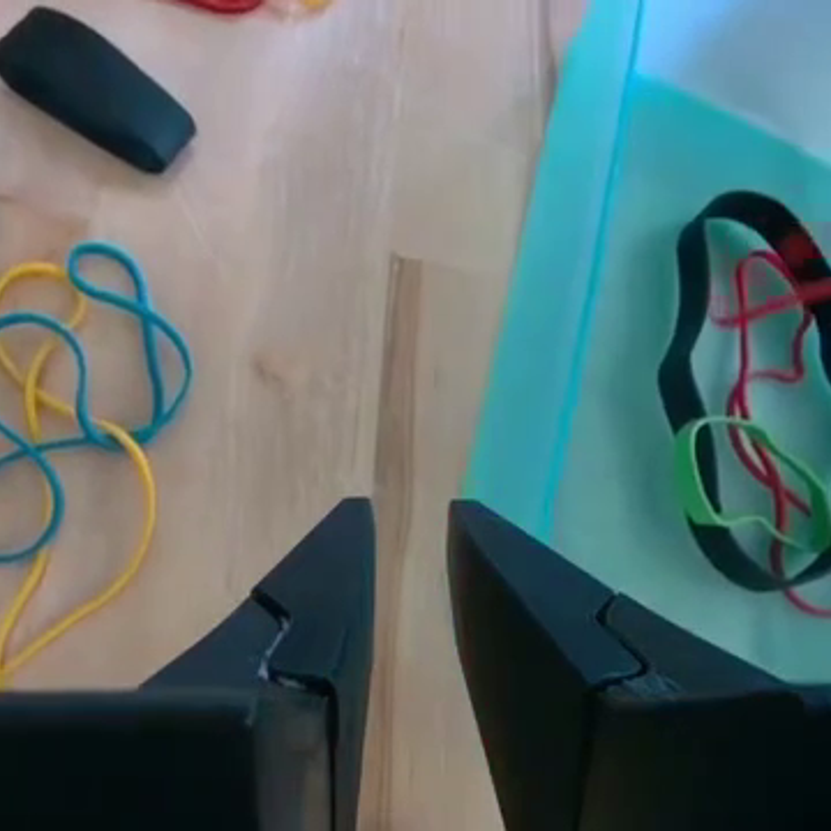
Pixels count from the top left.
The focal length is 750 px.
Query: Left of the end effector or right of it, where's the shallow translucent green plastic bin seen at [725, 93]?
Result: right
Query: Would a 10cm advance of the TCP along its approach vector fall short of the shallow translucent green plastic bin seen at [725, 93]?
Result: Yep
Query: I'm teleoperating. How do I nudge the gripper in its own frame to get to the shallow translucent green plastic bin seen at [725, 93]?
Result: Right 13.8cm / up 7.0cm / forward 23.2cm
